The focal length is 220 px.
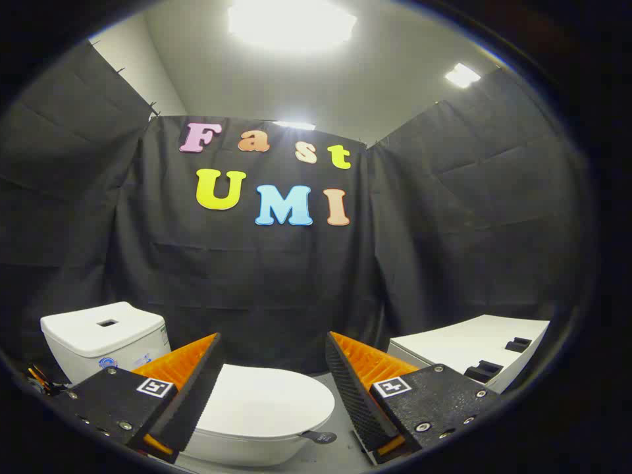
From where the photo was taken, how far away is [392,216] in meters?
1.41

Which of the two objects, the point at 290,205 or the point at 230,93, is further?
the point at 230,93

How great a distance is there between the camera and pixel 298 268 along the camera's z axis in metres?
1.30

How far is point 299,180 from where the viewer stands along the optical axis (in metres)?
1.48

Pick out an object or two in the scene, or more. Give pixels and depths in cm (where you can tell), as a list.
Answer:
- bowl (242, 451)
- toilet lid (265, 403): 35.4 cm
- white bench (465, 346)
- toilet tank (106, 339)

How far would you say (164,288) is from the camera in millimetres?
930

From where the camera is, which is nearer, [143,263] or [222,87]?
[143,263]

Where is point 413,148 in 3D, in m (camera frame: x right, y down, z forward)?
(0.741, -0.742, 1.359)

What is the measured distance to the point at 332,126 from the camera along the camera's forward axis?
122.50 inches

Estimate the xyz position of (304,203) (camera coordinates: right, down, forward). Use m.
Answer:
(-0.074, -0.257, 1.440)

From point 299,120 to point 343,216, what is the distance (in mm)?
2533

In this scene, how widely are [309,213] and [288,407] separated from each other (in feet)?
4.12

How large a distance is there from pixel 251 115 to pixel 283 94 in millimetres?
739

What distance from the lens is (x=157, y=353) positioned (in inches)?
14.31

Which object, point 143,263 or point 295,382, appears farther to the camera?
point 143,263

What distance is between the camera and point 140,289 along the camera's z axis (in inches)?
31.99

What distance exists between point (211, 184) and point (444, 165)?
1.49 meters

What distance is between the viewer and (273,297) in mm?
1197
